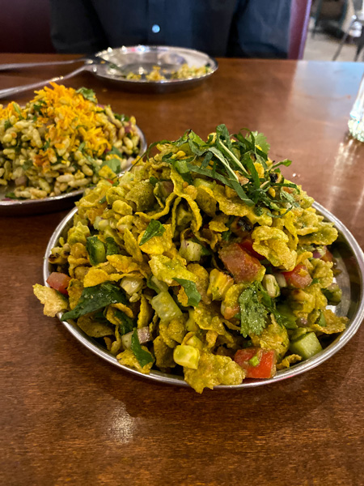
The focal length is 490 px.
Q1. The leftover food on plate near 199,263 — how wide is it in reality?
A1. 15.4 centimetres

Q2. Please compute the straight-line distance between the diced cucumber near 306,346 and the diced tomato near 240,263.
A2. 5.6 centimetres

Q3. Please estimate the real-world length of the steel plate near 147,61, taking its longest visible dimension.
A3. 17.0 centimetres

Q4. How wide is the diced cucumber near 306,346 where the fingers would close on it?
A4. 1.6 centimetres

Q5. Estimate depth: the diced tomato near 240,263.
A5. 26.2 centimetres

Q6. longest dimension the shredded cilantro garnish
A6. 9.0 centimetres

